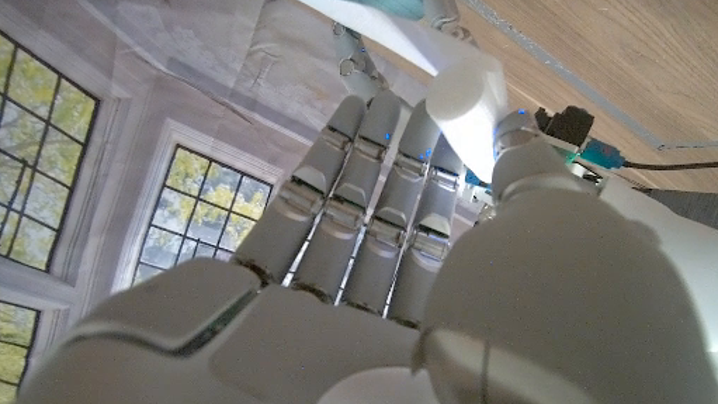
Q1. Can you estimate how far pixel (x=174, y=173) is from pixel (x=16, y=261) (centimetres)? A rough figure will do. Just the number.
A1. 27

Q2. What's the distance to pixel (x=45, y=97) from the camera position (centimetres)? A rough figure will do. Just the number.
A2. 52

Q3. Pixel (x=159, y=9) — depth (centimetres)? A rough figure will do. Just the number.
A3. 54

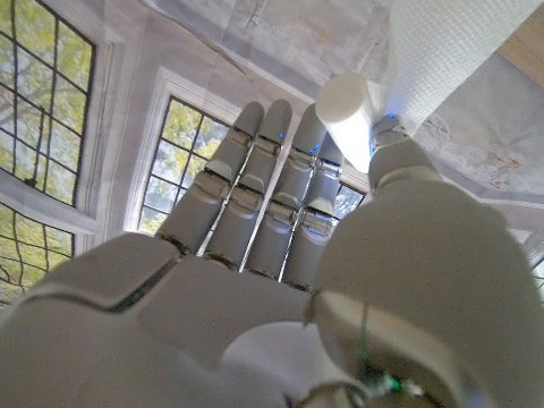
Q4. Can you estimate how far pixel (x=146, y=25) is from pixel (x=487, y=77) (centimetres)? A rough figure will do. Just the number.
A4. 59

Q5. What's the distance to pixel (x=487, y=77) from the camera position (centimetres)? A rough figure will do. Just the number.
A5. 47

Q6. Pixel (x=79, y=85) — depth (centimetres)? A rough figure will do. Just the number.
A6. 41

